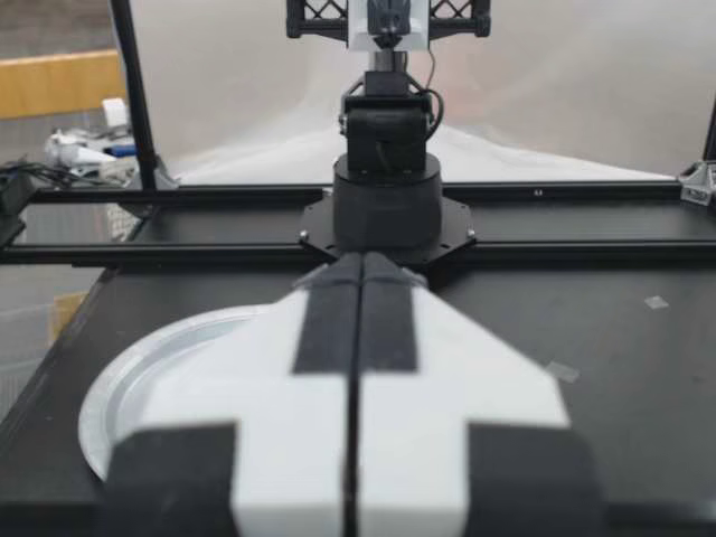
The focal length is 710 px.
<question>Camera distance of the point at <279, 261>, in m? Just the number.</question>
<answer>0.791</answer>
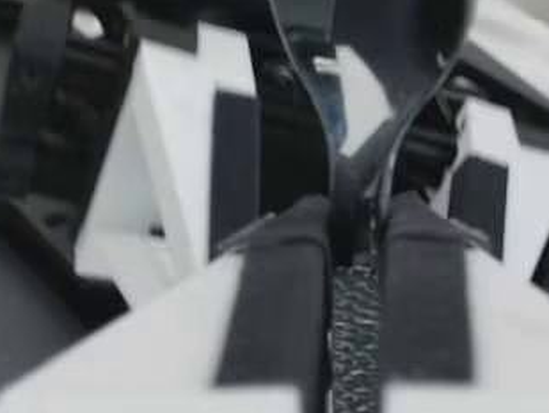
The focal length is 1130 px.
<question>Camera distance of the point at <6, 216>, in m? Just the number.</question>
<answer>0.579</answer>
